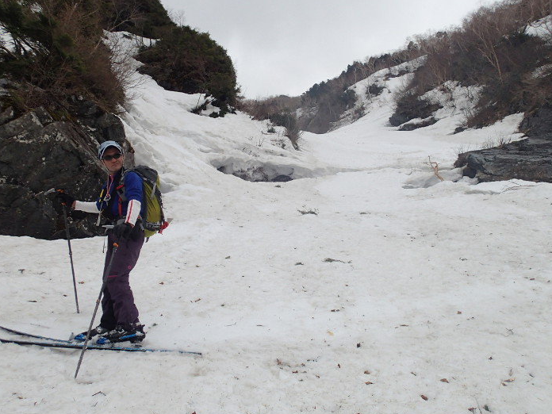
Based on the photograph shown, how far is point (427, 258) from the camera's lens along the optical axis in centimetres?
698

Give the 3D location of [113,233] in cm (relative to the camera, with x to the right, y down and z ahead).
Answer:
(-178, 29, 366)

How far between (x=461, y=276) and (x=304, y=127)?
68719 millimetres

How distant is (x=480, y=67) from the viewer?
34.0m

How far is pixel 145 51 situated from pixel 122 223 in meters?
21.3

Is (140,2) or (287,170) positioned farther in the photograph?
(140,2)

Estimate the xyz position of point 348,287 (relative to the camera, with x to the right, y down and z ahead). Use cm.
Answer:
(127, 140, 582)

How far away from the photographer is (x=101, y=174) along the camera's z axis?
802 cm

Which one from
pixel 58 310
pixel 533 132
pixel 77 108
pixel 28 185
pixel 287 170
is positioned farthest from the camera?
pixel 533 132

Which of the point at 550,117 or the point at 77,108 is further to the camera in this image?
the point at 550,117

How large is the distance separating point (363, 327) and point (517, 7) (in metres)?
44.3

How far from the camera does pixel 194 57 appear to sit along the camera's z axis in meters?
20.6

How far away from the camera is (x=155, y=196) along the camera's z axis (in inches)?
154

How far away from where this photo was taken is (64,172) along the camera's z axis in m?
7.38

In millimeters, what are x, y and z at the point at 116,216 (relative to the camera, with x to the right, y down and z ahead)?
(-1859, 104, 3880)

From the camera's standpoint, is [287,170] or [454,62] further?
[454,62]

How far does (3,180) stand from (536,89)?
29.4 metres

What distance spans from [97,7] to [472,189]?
17.0 meters

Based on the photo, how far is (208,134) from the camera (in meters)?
16.3

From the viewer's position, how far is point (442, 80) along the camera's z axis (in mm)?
39316

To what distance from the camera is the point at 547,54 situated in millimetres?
25566

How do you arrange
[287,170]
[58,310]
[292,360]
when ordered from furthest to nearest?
[287,170]
[58,310]
[292,360]

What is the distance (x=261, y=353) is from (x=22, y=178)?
6.20 m
